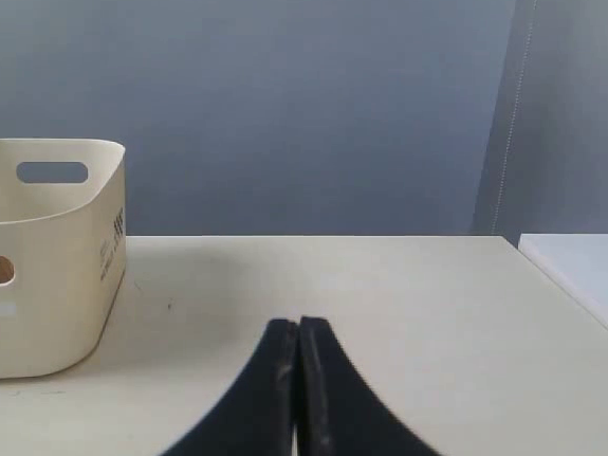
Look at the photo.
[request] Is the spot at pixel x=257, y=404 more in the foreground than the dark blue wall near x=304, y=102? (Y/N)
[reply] Y
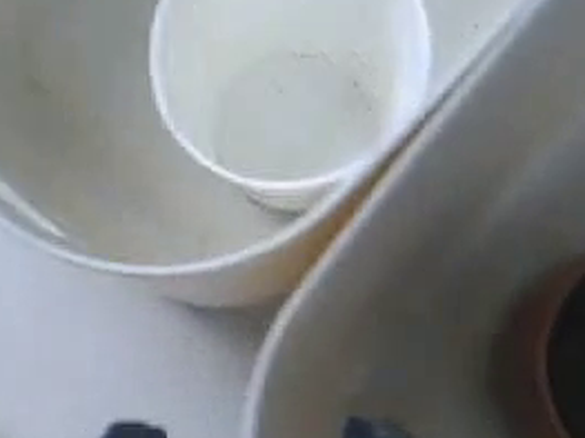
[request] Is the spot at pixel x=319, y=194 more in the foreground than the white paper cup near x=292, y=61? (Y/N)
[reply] Y
